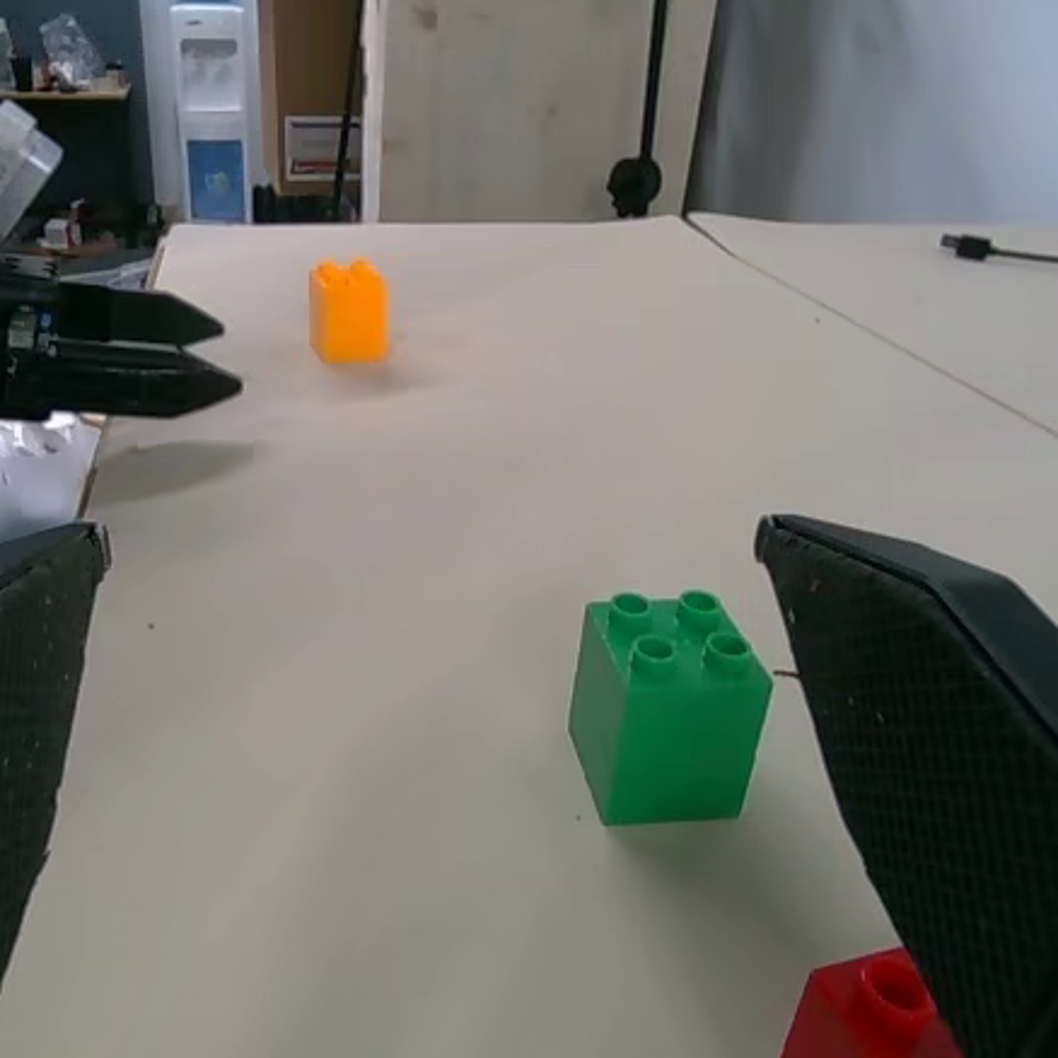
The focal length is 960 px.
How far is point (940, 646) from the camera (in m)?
0.072
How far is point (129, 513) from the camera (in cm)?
33.0
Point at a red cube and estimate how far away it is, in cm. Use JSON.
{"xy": [873, 1013], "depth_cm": 12.7}
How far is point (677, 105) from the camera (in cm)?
129.8
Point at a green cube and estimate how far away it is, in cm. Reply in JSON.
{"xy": [672, 708], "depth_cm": 19.5}
